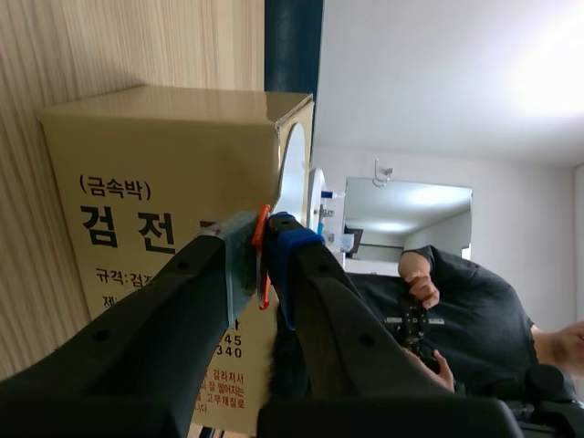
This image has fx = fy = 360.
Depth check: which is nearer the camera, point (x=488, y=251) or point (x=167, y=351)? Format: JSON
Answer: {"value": "point (x=167, y=351)"}
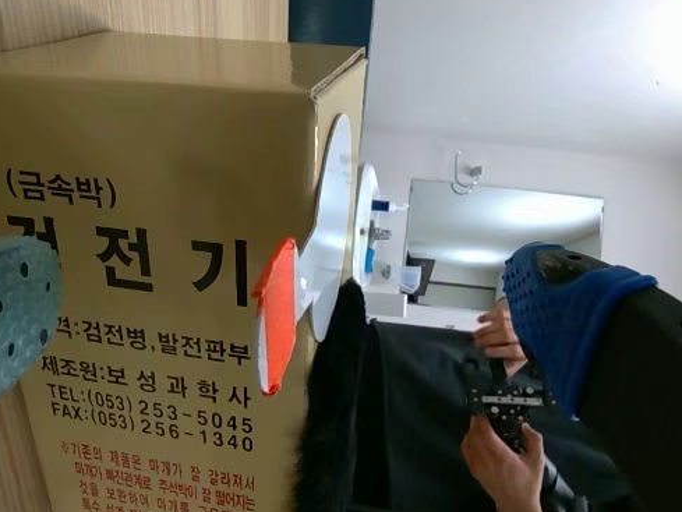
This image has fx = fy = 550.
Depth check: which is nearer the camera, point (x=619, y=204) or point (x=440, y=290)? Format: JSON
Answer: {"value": "point (x=619, y=204)"}
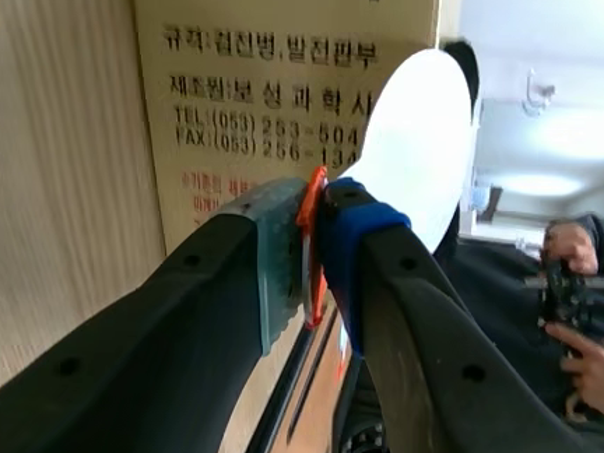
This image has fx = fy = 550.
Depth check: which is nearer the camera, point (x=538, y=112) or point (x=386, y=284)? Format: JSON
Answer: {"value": "point (x=386, y=284)"}
